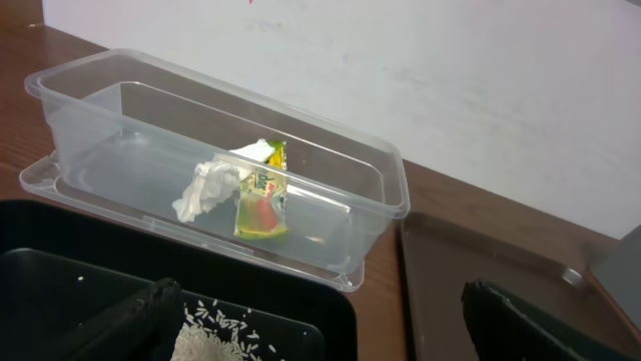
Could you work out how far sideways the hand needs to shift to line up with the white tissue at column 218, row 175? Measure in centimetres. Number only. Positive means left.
8.3
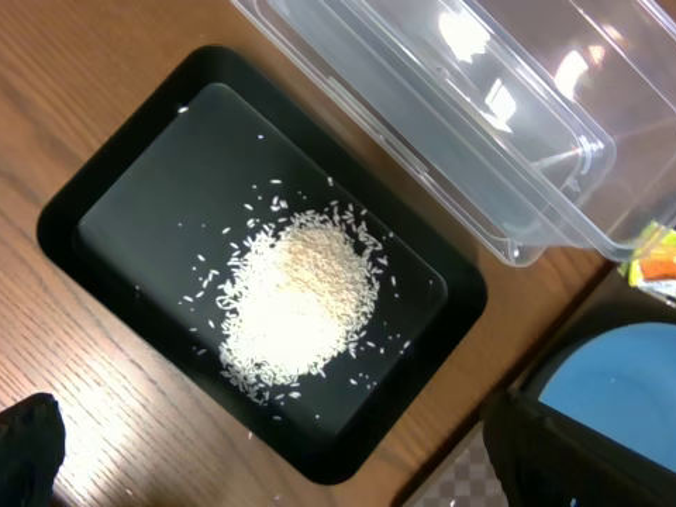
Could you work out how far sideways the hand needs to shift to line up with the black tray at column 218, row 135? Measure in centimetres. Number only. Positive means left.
4.0
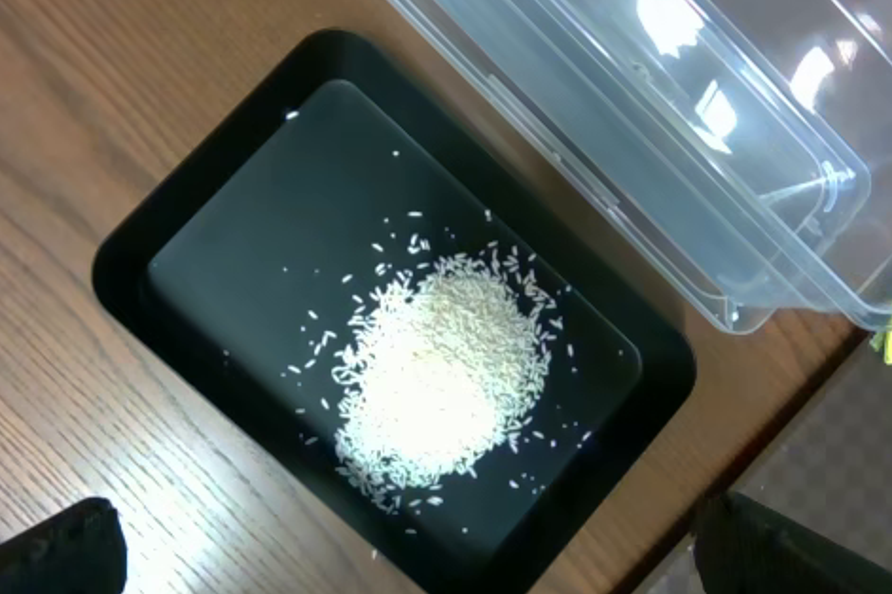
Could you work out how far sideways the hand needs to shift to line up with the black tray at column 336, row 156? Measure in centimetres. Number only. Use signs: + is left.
4.0
